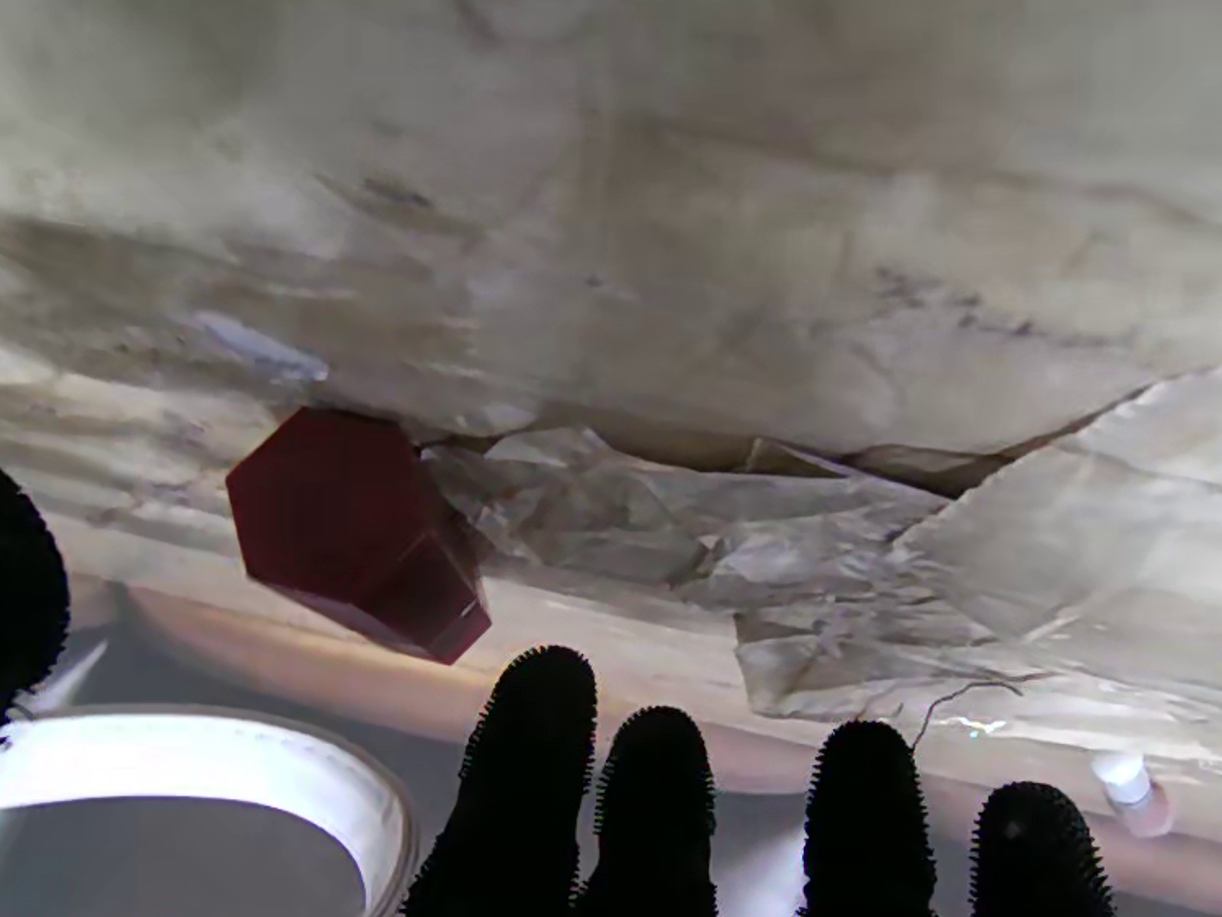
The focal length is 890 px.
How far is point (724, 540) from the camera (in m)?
0.10
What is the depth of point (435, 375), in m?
0.09
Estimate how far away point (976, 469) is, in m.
0.07
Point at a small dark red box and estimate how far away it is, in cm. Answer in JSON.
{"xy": [358, 535], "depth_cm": 9.8}
